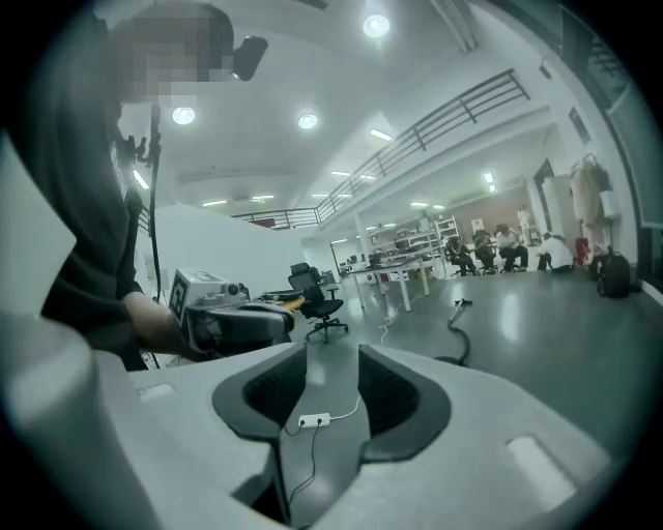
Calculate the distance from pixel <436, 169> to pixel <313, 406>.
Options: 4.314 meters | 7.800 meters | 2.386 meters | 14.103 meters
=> 4.314 meters
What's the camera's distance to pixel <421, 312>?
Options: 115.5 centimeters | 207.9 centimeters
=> 207.9 centimeters
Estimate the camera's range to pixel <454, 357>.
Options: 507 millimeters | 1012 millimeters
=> 1012 millimeters
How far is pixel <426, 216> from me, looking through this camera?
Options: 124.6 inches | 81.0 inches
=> 124.6 inches
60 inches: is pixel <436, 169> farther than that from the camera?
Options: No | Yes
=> Yes
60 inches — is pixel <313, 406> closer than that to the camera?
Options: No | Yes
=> Yes
